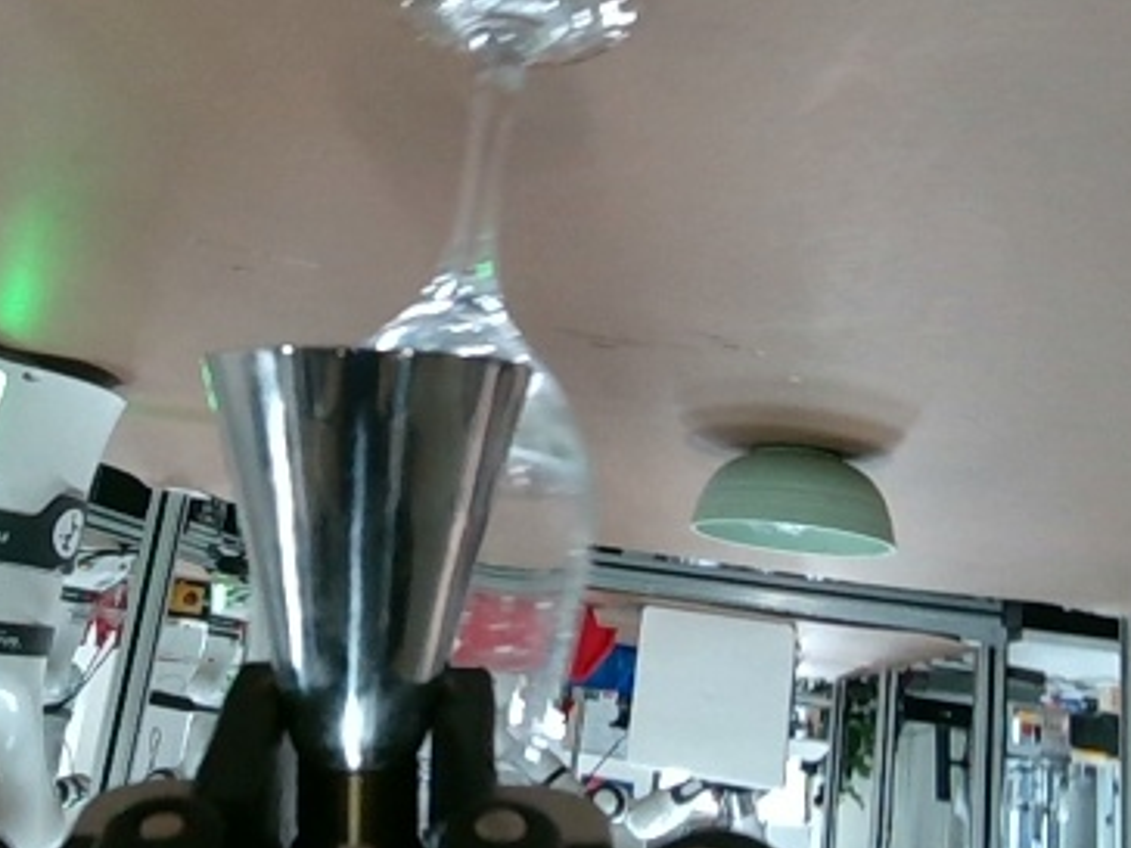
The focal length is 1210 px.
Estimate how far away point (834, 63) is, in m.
0.326
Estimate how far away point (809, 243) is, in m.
0.451
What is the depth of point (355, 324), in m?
0.666
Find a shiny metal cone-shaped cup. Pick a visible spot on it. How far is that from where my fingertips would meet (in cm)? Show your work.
Where the fingertips would meet: at (359, 782), depth ≈ 16.4 cm
Shiny metal cone-shaped cup: at (368, 455), depth ≈ 13.6 cm
Ahead = object depth − fingertip depth = 13.6 − 16.4 = -2.8 cm
Right of the fingertips ≈ 0.3 cm
Down from the fingertips ≈ -4.8 cm
Distance = √(ahead² + right² + down²) = √((-2.8)² + 0.3² + (-4.8)²) = 5.6 cm
